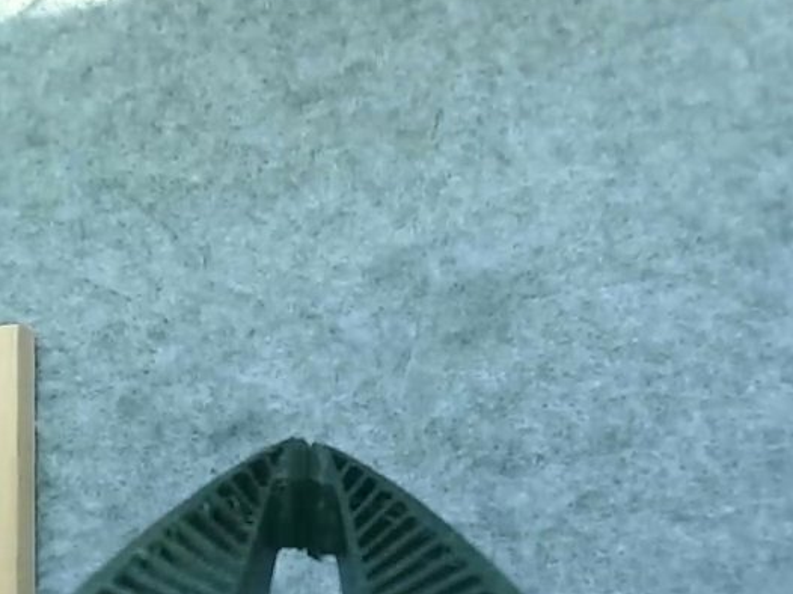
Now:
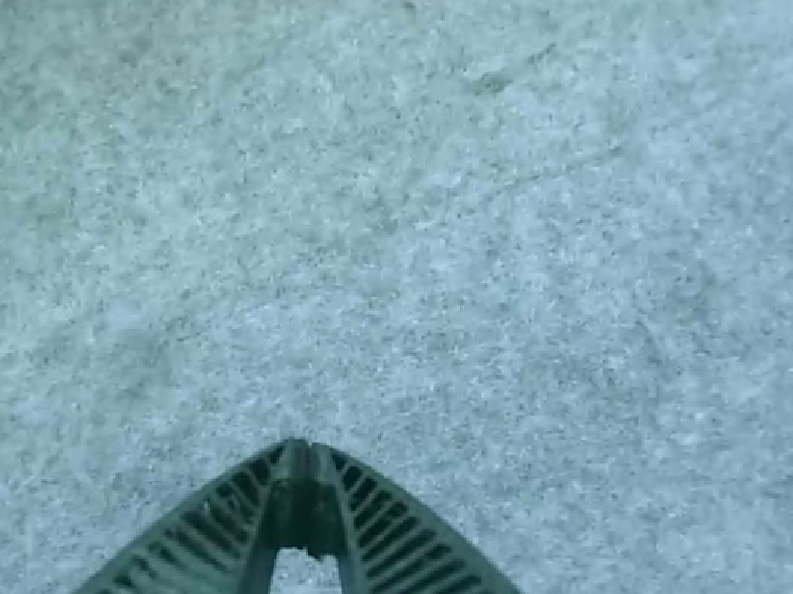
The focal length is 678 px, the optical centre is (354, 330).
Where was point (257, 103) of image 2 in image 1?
[657, 63]
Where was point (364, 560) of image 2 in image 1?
on the gripper
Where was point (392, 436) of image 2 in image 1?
[750, 467]
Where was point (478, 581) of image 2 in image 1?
on the gripper
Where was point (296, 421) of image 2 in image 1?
[639, 419]
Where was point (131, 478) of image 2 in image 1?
[446, 426]
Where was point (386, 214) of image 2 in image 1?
[786, 220]
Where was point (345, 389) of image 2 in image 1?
[704, 400]
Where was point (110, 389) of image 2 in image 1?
[440, 328]
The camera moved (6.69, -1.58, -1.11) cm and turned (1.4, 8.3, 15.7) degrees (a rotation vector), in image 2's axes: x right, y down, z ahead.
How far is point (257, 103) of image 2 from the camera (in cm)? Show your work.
In image 1: (657, 63)
Lens distortion: small
With the camera's turn undone = (657, 63) rotated by (-1.4, -8.3, -15.7) degrees = (469, 38)
Shift in x = 469 - 257 = 212 px
Pixels from centre = 469 - 354 = 115 px
Depth = (focal length · move right - pixels from centre · move ahead) / shift = (678 · 6.69 - 115 · (-1.11)) / 212 = (4535.82 - (-127.65)) / 212 = 4663.47 / 212 = 22.0 cm
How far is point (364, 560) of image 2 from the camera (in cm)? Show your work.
In image 1: it moves with the camera, so can't triangulate
Depth by eye ≈ 9.8 cm
